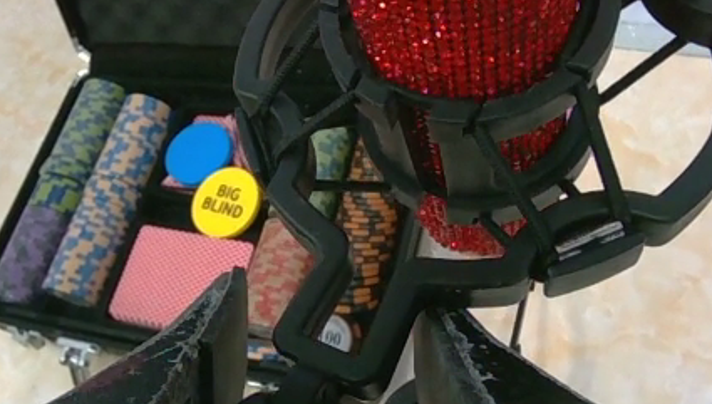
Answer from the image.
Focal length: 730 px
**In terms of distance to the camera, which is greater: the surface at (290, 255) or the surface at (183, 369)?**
The surface at (290, 255).

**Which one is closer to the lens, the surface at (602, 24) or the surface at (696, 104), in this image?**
The surface at (602, 24).

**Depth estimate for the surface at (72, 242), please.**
Around 47.7 centimetres.

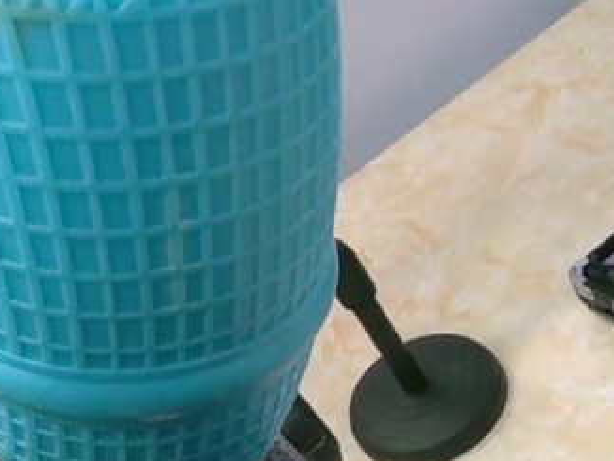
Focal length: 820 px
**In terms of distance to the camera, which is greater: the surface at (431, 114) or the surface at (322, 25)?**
The surface at (431, 114).

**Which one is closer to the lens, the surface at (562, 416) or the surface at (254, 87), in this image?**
The surface at (254, 87).

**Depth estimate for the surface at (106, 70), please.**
Around 6.2 centimetres.

